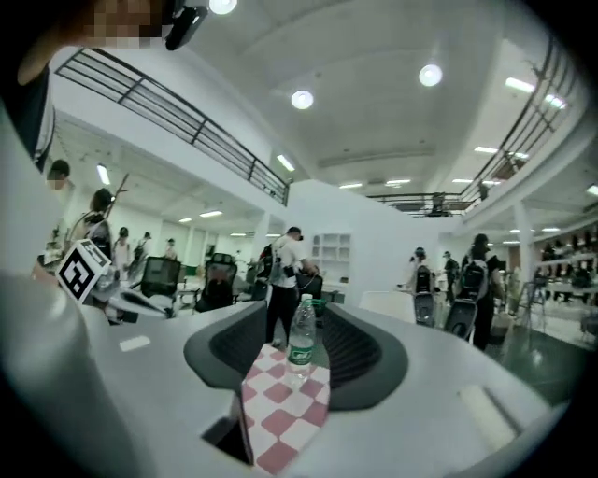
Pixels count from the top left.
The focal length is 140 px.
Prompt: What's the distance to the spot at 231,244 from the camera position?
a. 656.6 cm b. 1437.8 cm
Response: a. 656.6 cm

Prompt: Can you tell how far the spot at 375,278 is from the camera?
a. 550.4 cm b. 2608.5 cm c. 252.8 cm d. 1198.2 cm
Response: c. 252.8 cm

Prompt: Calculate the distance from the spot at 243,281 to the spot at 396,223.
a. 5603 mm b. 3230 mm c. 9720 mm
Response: b. 3230 mm

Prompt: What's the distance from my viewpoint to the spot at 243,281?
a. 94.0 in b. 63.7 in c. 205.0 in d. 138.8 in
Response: a. 94.0 in

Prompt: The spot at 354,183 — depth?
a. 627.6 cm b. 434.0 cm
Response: a. 627.6 cm

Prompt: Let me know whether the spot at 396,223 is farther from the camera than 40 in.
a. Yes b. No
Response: a. Yes

